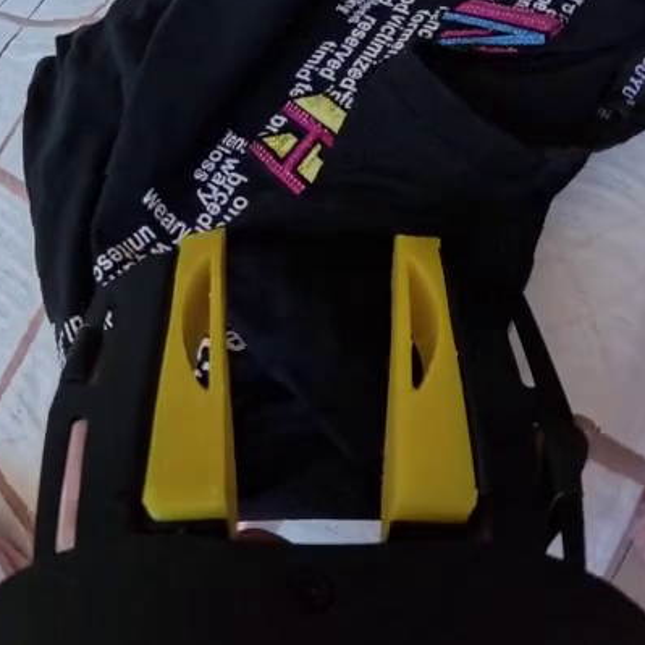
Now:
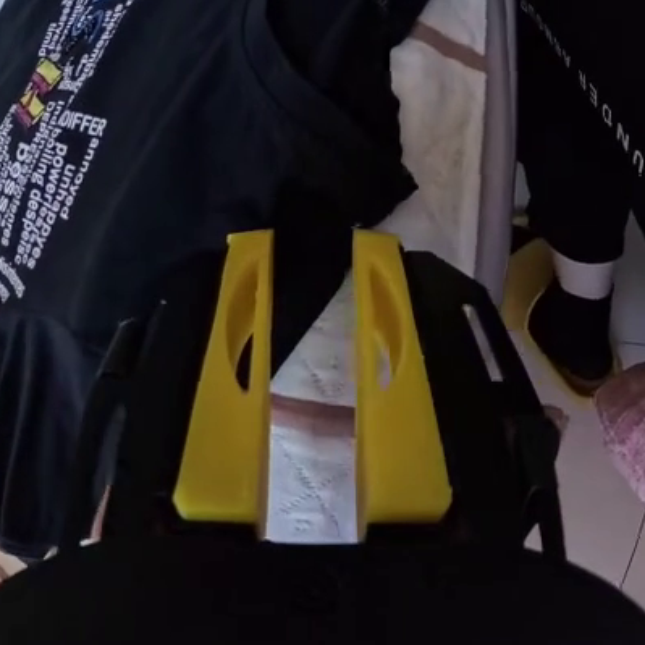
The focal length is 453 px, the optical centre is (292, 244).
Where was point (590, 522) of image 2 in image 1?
hidden
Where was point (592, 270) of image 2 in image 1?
hidden
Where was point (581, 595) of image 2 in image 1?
on the gripper
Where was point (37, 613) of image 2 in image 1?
on the gripper
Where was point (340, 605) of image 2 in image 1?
on the gripper
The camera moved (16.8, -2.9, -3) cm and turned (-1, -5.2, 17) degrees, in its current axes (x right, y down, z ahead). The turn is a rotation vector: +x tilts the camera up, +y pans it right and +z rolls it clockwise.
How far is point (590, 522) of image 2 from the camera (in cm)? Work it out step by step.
In image 1: hidden, so can't triangulate
Depth by eye ≈ 54.4 cm
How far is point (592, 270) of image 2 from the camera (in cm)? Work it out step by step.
In image 1: hidden, so can't triangulate
Depth by eye ≈ 45.3 cm
